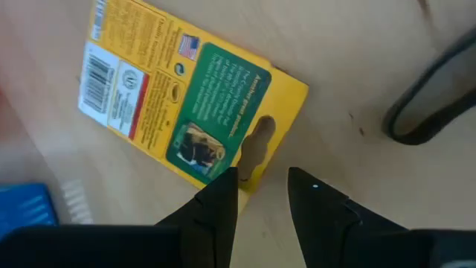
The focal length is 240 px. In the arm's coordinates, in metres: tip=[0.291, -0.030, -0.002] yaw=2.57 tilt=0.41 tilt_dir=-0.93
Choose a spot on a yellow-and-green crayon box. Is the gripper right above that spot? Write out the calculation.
Yellow-and-green crayon box: at (186, 104)
Going straight down, the gripper lands at: (264, 175)
Error right in the picture ~ -0.039 m
Error up in the picture ~ 0.032 m
Picture right, in the arm's axes = (cos(yaw), sin(yaw)) = (cos(2.57), sin(2.57)) = (-0.841, 0.541)
Picture up, in the arm's axes = (-sin(yaw), cos(yaw)) = (-0.541, -0.841)
Move = error right * picture right + error up * picture up = -0.039 * (-0.841, 0.541) + 0.032 * (-0.541, -0.841) = (0.015, -0.048) m
Goal = tip + move = (0.291, -0.030) + (0.015, -0.048) = (0.306, -0.078) m
Length of the move = sqrt(0.015**2 + (-0.048)**2) = 0.050 m
Lined up (within 0.02 m)? 0.050 >= 0.02, so no
